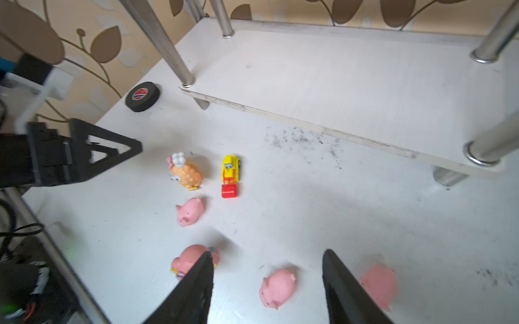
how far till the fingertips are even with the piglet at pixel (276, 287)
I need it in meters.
0.07
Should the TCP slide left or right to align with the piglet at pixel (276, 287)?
right
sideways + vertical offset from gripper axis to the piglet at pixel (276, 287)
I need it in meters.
0.01 to the right; 0.14 down
